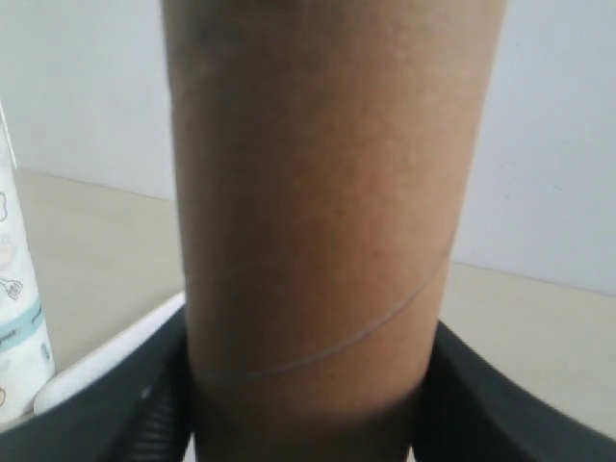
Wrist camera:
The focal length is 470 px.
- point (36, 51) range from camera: 77.4 cm.
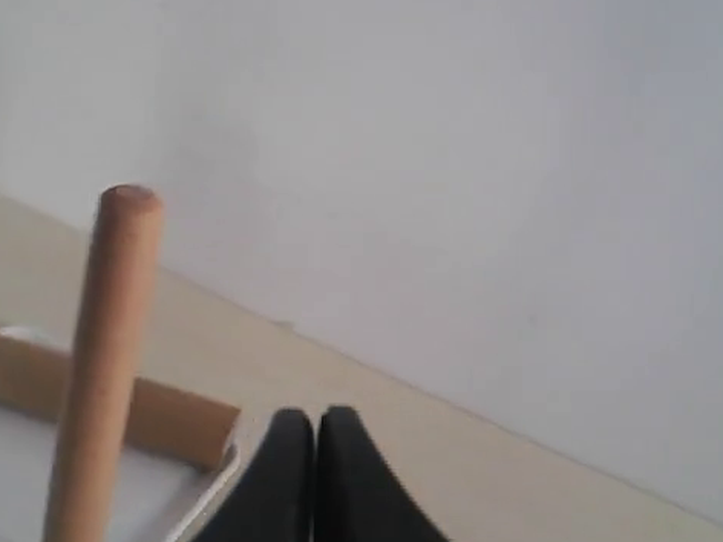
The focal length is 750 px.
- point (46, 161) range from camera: 85.3 cm.
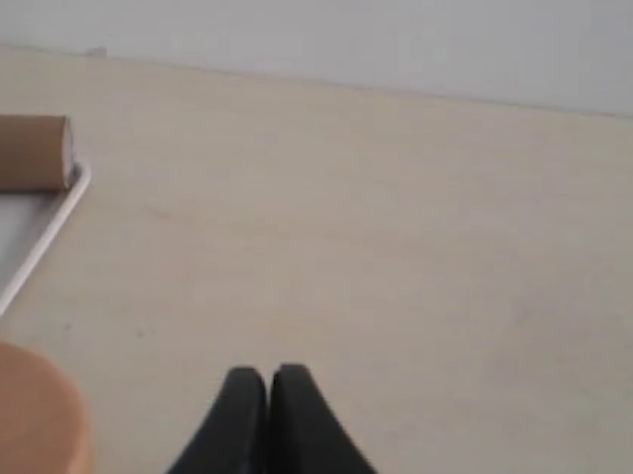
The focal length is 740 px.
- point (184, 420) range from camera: 34.2 cm.
